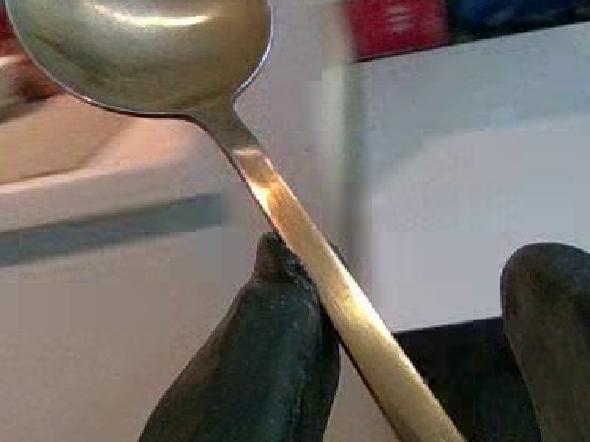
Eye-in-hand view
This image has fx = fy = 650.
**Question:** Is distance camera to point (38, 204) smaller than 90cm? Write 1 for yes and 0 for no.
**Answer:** 1

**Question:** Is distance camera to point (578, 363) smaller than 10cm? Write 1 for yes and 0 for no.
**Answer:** 1

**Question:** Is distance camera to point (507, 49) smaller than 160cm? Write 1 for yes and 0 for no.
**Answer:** 1

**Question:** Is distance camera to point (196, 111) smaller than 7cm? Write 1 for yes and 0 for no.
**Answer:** 0

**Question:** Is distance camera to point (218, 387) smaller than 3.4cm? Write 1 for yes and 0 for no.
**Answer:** 0

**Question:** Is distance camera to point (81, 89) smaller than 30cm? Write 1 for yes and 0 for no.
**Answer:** 1

